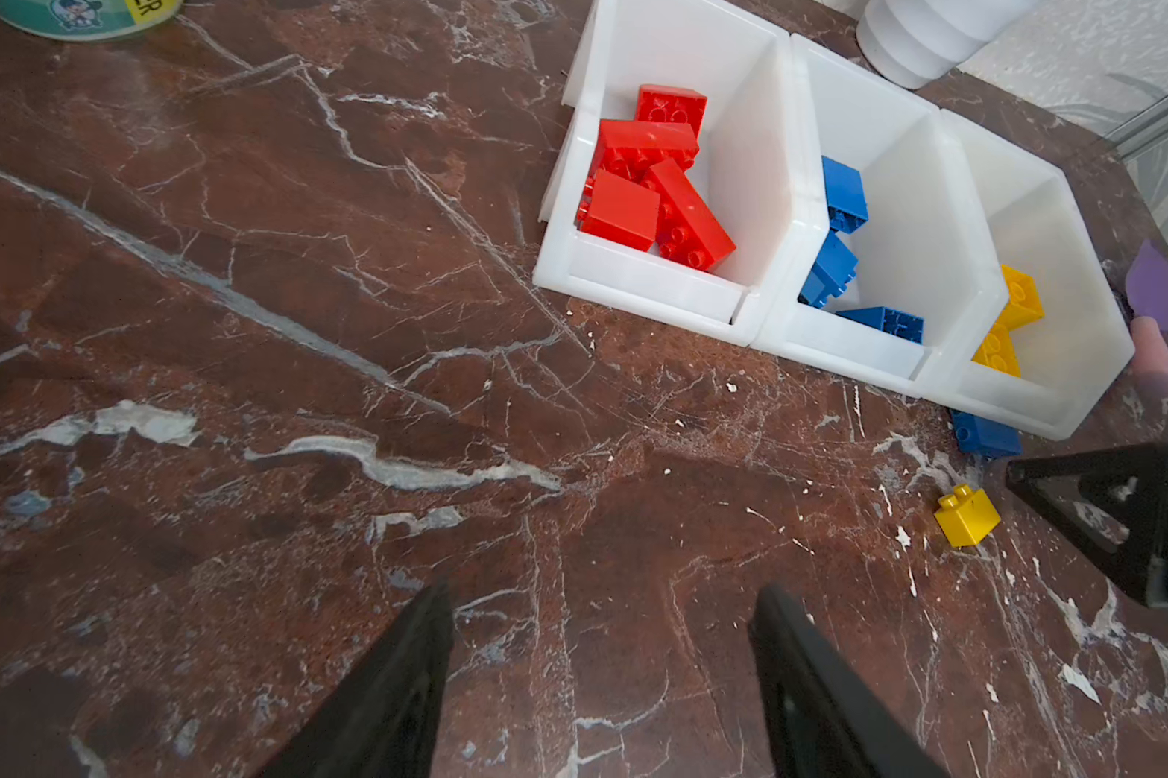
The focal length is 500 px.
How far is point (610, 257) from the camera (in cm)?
24.1
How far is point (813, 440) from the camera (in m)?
0.29
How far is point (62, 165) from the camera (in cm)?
21.3
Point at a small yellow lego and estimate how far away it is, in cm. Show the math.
Location: (969, 519)
Edge pixels: (943, 530), (989, 500)
Size in the image = √((989 − 943)² + (530 − 500)²) = 55 px
Physical size ≈ 3.4 cm
Depth = focal length × physical size / size in the image = 500 × 3.4 / 55 = 30.9 cm
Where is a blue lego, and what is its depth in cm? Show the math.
Location: (839, 176)
Edge pixels: (840, 163), (851, 232)
Size in the image = √((851 − 840)² + (232 − 163)²) = 70 px
Physical size ≈ 4.2 cm
Depth = focal length × physical size / size in the image = 500 × 4.2 / 70 = 30.0 cm
